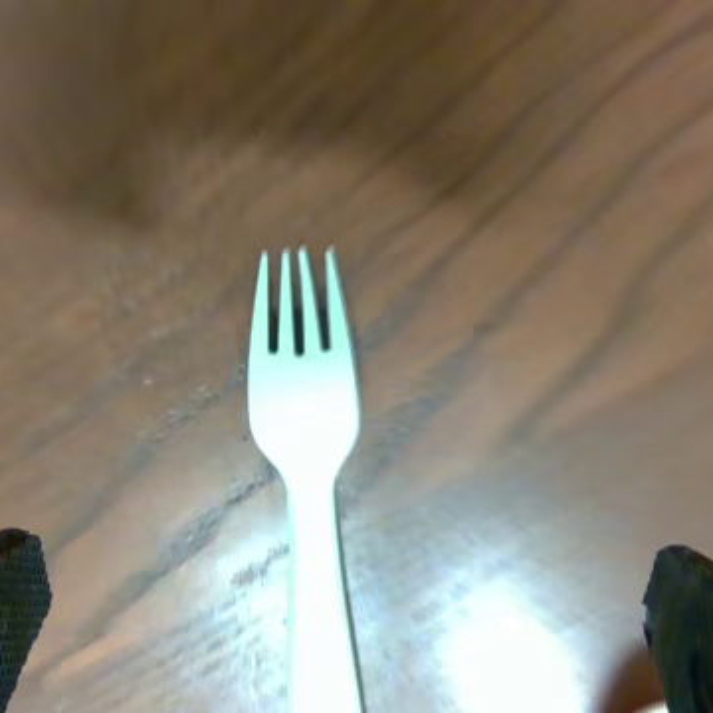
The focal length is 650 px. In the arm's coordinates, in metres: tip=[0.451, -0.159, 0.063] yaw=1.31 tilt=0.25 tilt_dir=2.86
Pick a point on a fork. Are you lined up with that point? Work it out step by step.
Fork: pixel (300, 375)
Spot straight below the gripper: (340, 438)
Error right in the picture ≈ -0.011 m
Error up in the picture ≈ 0.017 m
Picture right, in the arm's axes = (cos(yaw), sin(yaw)) = (cos(1.31), sin(1.31)) = (0.258, 0.966)
Picture up, in the arm's axes = (-sin(yaw), cos(yaw)) = (-0.966, 0.258)
Move = error right × picture right + error up × picture up = -0.011 × (0.258, 0.966) + 0.017 × (-0.966, 0.258) = (-0.019, -0.006) m
Target = tip + move = (0.451, -0.159) + (-0.019, -0.006) = (0.432, -0.165) m
Distance to move = √((-0.019)² + (-0.006)²) = 0.01992 m
Lined up (within 0.02 m)? 0.01992 < 0.02, so yes
